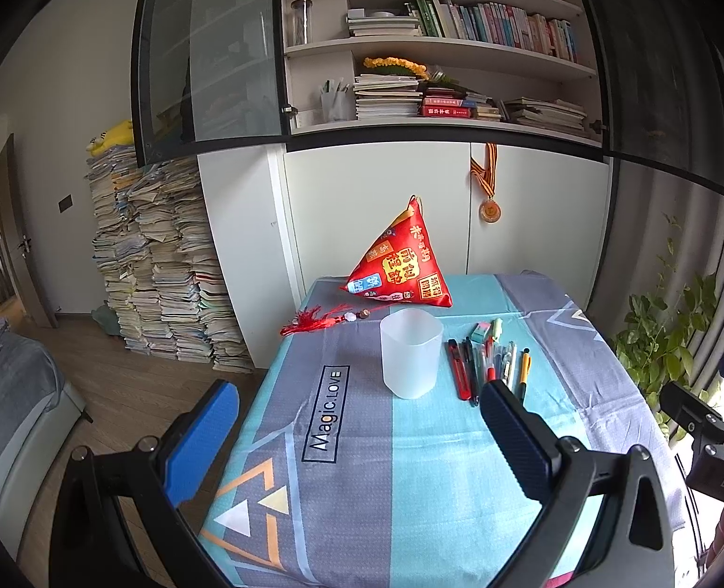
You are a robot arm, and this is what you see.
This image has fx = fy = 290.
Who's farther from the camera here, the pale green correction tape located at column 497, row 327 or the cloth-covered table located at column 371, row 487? pale green correction tape
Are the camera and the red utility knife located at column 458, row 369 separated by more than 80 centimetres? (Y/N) N
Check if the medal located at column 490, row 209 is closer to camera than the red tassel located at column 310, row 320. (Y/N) N
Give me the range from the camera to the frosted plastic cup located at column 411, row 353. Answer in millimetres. 319
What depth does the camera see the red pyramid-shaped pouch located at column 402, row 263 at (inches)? 19.4
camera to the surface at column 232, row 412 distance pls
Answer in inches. 3.9
